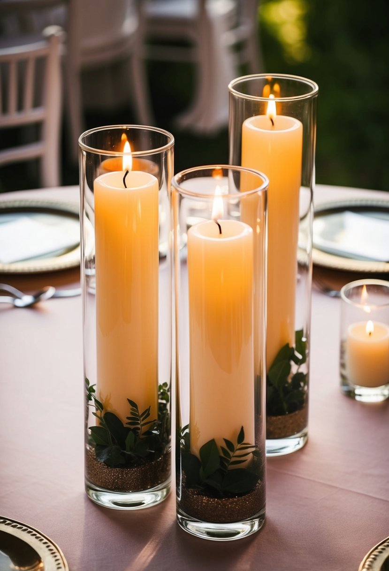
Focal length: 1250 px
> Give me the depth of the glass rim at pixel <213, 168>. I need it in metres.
roughly 1.29 m
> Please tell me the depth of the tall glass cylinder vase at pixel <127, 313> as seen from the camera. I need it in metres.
roughly 1.34 m
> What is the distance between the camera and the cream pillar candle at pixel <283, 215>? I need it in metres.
roughly 1.44 m
